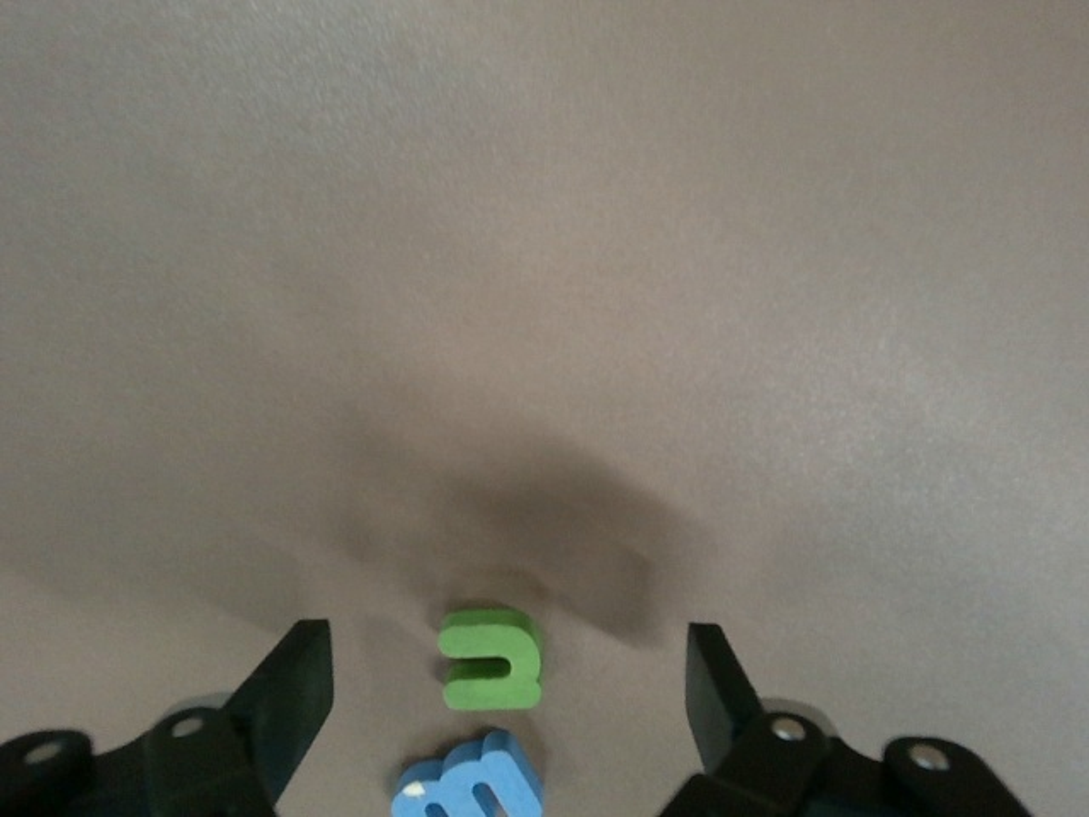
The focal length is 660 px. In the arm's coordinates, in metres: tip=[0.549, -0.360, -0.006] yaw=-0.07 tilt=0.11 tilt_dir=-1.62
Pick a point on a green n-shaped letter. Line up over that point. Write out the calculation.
Green n-shaped letter: pixel (492, 657)
Going straight down, the gripper lands at: (508, 665)
Gap right in the picture ≈ -0.004 m
Gap up in the picture ≈ 0.001 m
Picture right, in the arm's axes = (cos(yaw), sin(yaw)) = (cos(-0.07), sin(-0.07)) = (0.998, -0.070)
Picture up, in the arm's axes = (-sin(yaw), cos(yaw)) = (0.070, 0.998)
Move = gap right * picture right + gap up * picture up = -0.004 * (0.998, -0.070) + 0.001 * (0.070, 0.998) = (-0.004, 0.001) m
Target = tip + move = (0.549, -0.360) + (-0.004, 0.001) = (0.545, -0.359) m
Length of the move = sqrt((-0.004)^2 + 0.001^2) = 0.004 m
Already lined up (within 0.02 m)? 0.004 < 0.02, so yes
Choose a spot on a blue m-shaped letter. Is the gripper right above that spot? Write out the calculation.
Blue m-shaped letter: pixel (468, 788)
Going straight down, the gripper lands at: (508, 665)
Gap right in the picture ≈ -0.011 m
Gap up in the picture ≈ -0.032 m
Picture right, in the arm's axes = (cos(yaw), sin(yaw)) = (cos(-0.07), sin(-0.07)) = (0.998, -0.070)
Picture up, in the arm's axes = (-sin(yaw), cos(yaw)) = (0.070, 0.998)
Move = gap right * picture right + gap up * picture up = -0.011 * (0.998, -0.070) + (-0.032) * (0.070, 0.998) = (-0.013, -0.031) m
Target = tip + move = (0.549, -0.360) + (-0.013, -0.031) = (0.536, -0.391) m
Length of the move = sqrt((-0.013)^2 + (-0.031)^2) = 0.034 m
Lined up (within 0.02 m)? 0.034 >= 0.02, so no
